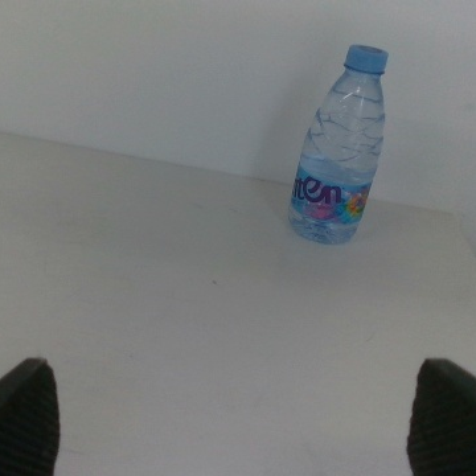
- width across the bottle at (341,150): 0.063 m.
